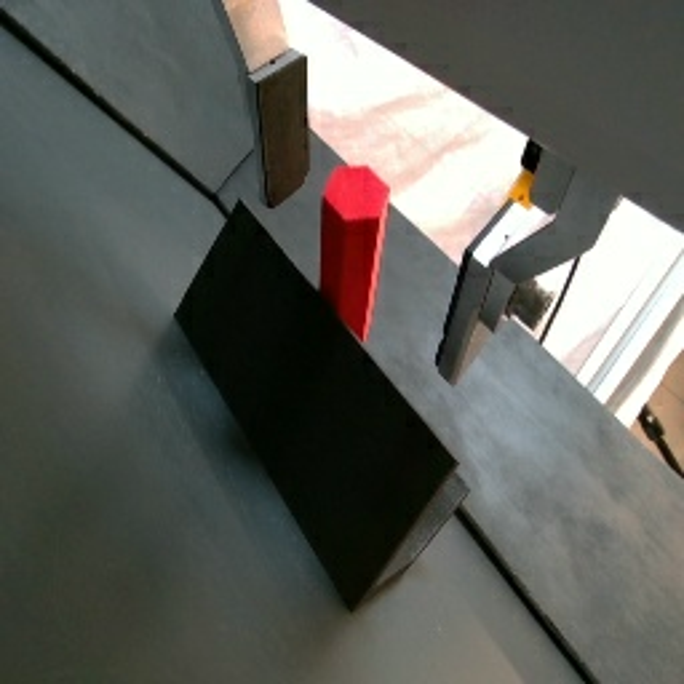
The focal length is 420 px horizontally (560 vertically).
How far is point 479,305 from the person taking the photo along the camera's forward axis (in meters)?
0.11

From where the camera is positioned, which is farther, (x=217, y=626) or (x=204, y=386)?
(x=204, y=386)

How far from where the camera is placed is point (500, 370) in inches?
16.61

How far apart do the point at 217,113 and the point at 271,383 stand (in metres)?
0.43

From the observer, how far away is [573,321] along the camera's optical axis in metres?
0.53

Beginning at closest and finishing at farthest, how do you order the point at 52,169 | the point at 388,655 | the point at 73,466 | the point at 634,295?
the point at 73,466 < the point at 388,655 < the point at 52,169 < the point at 634,295

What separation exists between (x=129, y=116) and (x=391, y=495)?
397 mm

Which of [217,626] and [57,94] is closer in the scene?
[217,626]

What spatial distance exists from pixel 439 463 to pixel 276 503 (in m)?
0.06

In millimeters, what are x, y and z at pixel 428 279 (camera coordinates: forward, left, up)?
(483, -109, 57)

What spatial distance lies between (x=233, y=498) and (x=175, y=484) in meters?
0.02

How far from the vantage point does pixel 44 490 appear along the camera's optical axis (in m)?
0.08

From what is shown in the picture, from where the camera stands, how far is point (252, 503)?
0.426 ft

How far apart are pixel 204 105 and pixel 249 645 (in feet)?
1.61

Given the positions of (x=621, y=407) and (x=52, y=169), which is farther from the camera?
(x=621, y=407)

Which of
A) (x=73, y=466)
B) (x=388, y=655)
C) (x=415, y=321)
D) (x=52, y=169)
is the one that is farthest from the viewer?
(x=415, y=321)

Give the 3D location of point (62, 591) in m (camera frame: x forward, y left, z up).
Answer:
(0.068, 0.045, -0.031)

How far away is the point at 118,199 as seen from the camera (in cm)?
23.7

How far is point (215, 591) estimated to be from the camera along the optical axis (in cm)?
9.3

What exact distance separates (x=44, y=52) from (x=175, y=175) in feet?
0.44

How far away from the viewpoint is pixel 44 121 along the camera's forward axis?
0.23 meters

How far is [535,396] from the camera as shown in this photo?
0.41 meters

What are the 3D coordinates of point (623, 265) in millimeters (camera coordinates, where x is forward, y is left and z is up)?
(516, -362, 74)
